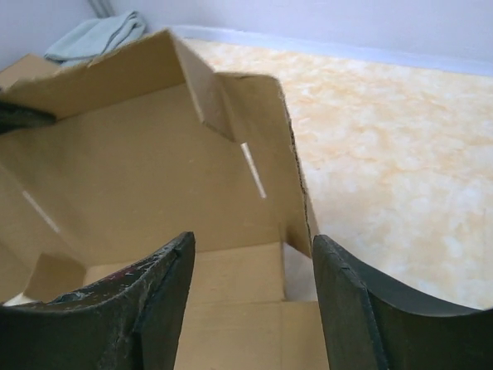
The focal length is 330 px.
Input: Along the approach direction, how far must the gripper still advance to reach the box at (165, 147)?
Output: approx. 0.134 m
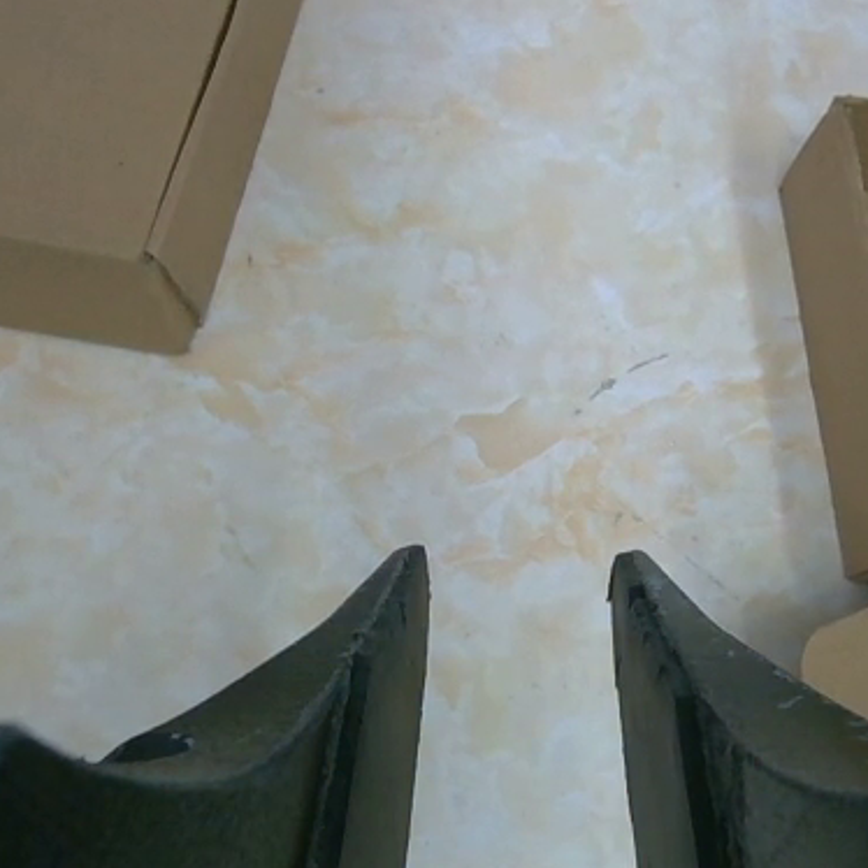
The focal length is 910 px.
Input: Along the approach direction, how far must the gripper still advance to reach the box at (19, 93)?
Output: approx. 0.236 m
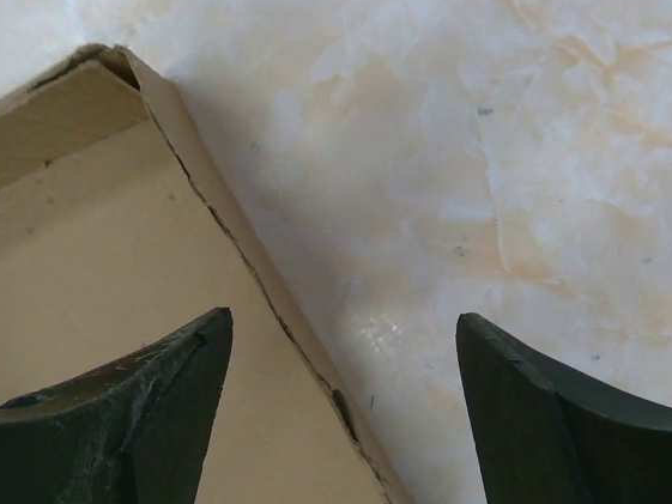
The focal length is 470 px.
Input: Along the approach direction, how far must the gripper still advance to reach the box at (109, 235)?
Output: approx. 0.058 m
